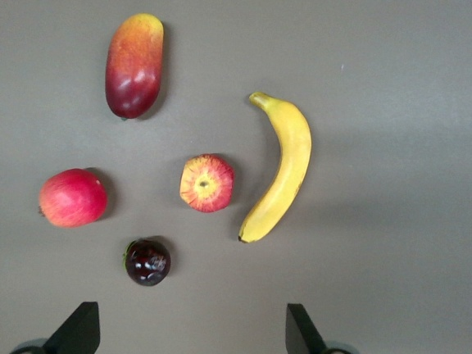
Query: Forward gap along the tool axis between gripper tips and the plain red round fruit? Roughly is fine.
Result: Along the tool axis, the plain red round fruit sits beyond the tool tip by 22 centimeters.
Query: Forward gap along the tool axis between gripper tips and the apple? Roughly is fine.
Result: Along the tool axis, the apple sits beyond the tool tip by 21 centimeters.
Query: Forward gap along the tool axis between gripper tips and the yellow banana? Roughly is fine.
Result: Along the tool axis, the yellow banana sits beyond the tool tip by 23 centimeters.
Query: Forward gap along the tool axis between gripper tips and the dark plum? Roughly is fine.
Result: Along the tool axis, the dark plum sits beyond the tool tip by 24 centimeters.
Query: Forward gap along the tool axis between gripper tips and the oblong red-yellow mango? Roughly is fine.
Result: Along the tool axis, the oblong red-yellow mango sits beyond the tool tip by 21 centimeters.
Query: State the lateral offset of the yellow banana with respect to the gripper tips. Roughly is fine.
Result: The side-to-side move that centers the gripper on the yellow banana is 9 centimeters right.
